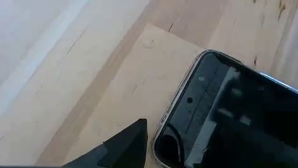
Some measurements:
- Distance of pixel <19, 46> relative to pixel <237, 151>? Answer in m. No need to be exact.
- 0.13m
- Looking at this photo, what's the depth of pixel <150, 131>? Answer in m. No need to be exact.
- 0.11m
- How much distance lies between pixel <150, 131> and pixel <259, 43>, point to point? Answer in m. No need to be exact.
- 0.09m
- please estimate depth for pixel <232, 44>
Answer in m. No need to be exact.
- 0.13m
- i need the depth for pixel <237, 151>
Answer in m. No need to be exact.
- 0.08m
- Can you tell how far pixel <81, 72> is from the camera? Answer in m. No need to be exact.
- 0.12m
